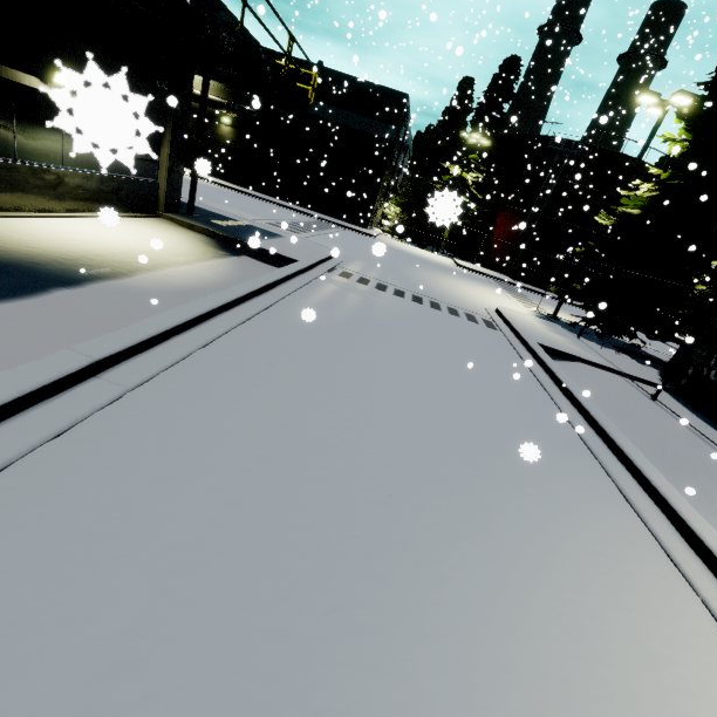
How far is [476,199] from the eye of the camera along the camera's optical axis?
1439 inches

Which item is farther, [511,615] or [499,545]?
[499,545]

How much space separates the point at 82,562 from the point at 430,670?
2.43 metres

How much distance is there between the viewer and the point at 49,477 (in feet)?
9.56

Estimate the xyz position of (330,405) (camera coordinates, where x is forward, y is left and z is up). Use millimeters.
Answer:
(5199, 383, -662)

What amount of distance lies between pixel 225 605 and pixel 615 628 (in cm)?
331

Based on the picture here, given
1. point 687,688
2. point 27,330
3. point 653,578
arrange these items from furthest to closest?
point 27,330 > point 653,578 > point 687,688

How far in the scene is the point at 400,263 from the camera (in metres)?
22.2

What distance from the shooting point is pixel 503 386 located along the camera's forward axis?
321 inches

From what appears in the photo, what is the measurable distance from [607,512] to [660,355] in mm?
19215

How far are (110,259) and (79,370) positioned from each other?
477cm

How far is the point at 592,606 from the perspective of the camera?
135 inches

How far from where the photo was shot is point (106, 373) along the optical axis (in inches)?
165

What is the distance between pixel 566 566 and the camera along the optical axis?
12.4 feet

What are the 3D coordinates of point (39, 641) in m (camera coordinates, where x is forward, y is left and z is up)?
(2.02, 1.75, -1.55)

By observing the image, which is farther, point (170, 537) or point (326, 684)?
point (170, 537)

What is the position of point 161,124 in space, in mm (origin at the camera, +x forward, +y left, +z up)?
(11482, 6028, 7129)

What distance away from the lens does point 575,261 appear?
35.2 meters

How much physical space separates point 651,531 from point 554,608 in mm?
2518

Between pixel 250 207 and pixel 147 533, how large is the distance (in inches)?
974

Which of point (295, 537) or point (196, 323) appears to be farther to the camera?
point (196, 323)

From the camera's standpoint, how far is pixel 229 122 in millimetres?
33669

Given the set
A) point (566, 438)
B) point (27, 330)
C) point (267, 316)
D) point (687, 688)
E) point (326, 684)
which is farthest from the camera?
point (267, 316)
